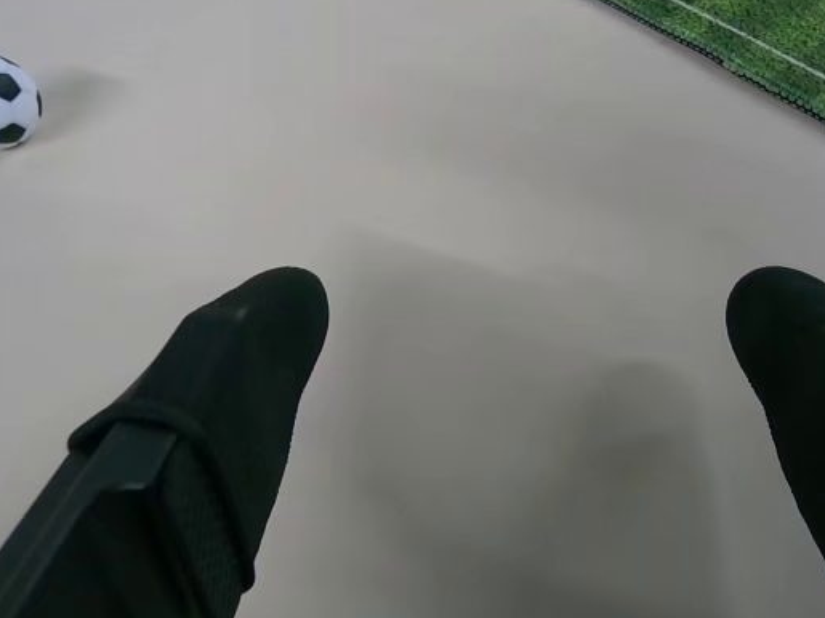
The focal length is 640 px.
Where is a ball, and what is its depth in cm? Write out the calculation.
Location: (0, 100)
Edges: (7, 60), (7, 148)
Size in the image = 148 − 60 = 88 px
Physical size ≈ 2.2 cm
Depth = focal length × physical size ÷ size in the image = 640 × 2.2 ÷ 88 = 16.0 cm
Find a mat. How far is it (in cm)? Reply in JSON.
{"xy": [804, 8], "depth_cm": 19.1}
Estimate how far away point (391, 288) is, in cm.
13.0
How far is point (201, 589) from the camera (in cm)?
6.3
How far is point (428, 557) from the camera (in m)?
0.096
